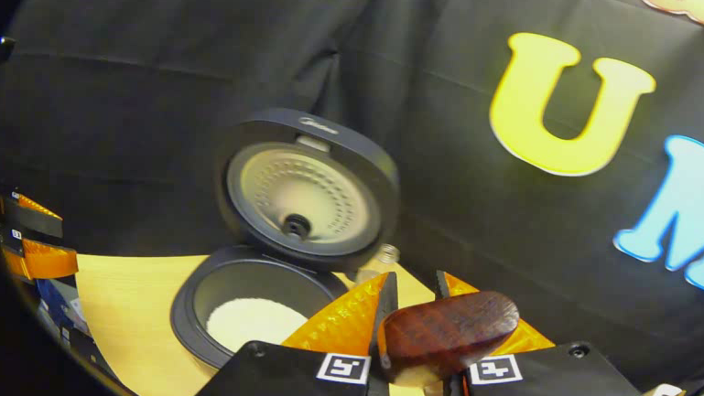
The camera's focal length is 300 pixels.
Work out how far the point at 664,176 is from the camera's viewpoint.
It's roughly 12.8 cm from the lens.
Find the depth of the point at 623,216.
Estimated at 15.6 cm.
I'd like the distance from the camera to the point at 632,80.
Roughly 13.5 cm.
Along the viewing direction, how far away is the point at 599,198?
Estimated at 17.1 cm.
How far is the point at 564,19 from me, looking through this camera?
Somewhere near 17.0 cm.
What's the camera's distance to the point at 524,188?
I'd say 21.7 cm.
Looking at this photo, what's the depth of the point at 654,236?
Around 13.6 cm.
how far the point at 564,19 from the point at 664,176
It's about 19.0 cm.
